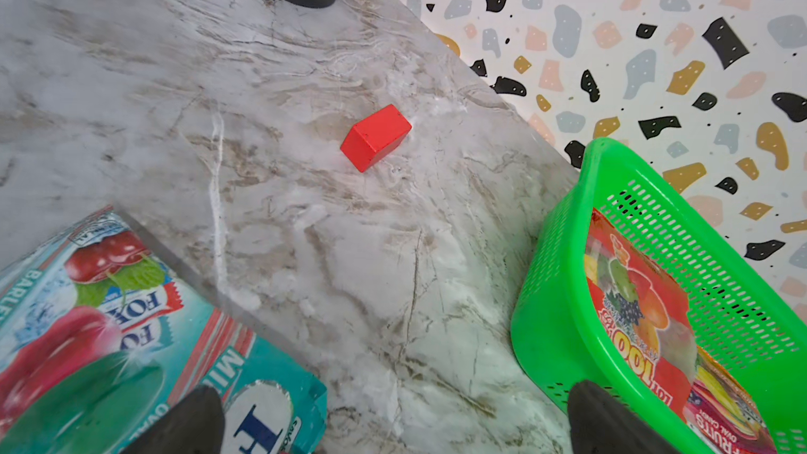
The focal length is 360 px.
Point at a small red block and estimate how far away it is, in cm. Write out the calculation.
Position in the image: (377, 133)
Endpoints: (348, 156), (402, 116)
Size in pixels = √((402 - 348)² + (156 - 116)²) = 67 px
Physical size ≈ 5.9 cm
Distance from the camera = focal length · physical size / size in pixels = 360 · 5.9 / 67 = 31.7 cm
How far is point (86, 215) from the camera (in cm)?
18.9
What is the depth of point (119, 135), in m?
0.22
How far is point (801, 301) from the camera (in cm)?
50.4
